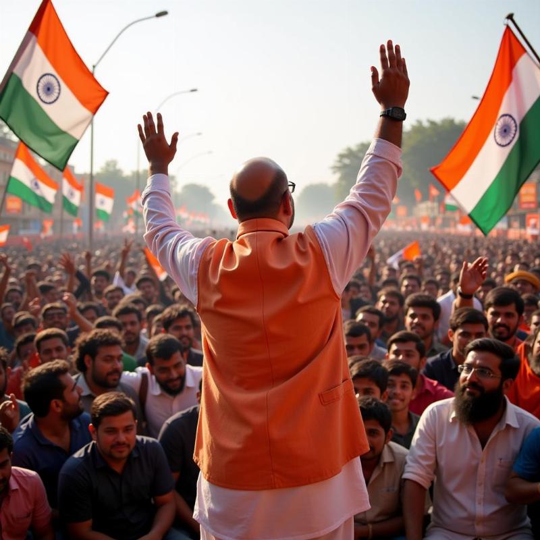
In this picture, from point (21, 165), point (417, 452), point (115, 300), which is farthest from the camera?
point (21, 165)

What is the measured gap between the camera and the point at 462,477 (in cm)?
383

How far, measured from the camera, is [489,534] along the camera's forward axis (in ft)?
12.3

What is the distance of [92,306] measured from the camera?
904cm

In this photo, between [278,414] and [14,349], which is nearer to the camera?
[278,414]

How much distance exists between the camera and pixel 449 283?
1316 cm

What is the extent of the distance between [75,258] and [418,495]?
26.5m

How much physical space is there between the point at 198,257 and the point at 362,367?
109 inches

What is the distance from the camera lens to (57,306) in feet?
26.5

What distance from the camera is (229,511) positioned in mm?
2164

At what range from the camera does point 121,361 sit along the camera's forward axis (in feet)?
18.4

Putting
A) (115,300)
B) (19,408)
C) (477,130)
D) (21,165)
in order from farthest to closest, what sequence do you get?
(21,165), (115,300), (477,130), (19,408)

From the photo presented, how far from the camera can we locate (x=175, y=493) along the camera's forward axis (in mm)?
4531

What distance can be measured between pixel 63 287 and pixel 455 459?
1023cm

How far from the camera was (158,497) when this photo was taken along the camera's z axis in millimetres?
4297

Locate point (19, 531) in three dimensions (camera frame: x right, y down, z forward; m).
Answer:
(-1.40, 1.46, 3.86)

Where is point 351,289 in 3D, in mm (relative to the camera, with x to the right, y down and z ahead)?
(1245, 305, 10555)

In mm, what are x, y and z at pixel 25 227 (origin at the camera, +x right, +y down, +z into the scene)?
(-22777, -3938, 64375)

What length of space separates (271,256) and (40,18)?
6031mm

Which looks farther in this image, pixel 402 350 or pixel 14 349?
pixel 14 349

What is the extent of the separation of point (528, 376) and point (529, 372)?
1.1 inches

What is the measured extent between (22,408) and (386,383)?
2786mm

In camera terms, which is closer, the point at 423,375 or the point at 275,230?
the point at 275,230
